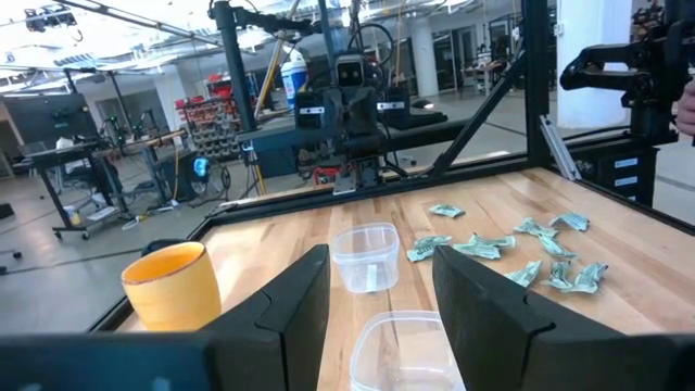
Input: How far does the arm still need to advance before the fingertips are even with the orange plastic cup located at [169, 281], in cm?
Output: The orange plastic cup located at [169, 281]: 20.6 cm.
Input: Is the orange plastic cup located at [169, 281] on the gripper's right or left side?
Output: Easy: left.
